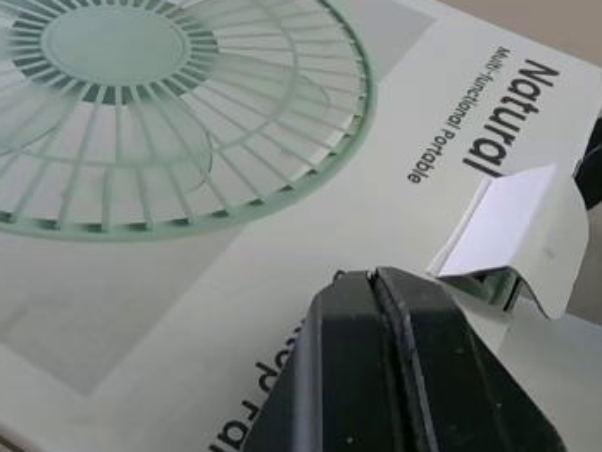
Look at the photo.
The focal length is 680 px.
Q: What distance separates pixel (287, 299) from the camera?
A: 10.4cm.
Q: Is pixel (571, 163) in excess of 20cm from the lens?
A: No.
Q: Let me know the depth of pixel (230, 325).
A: 9.9cm.
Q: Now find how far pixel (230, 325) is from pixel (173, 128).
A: 4.6cm.
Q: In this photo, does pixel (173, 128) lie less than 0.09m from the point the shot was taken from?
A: No.
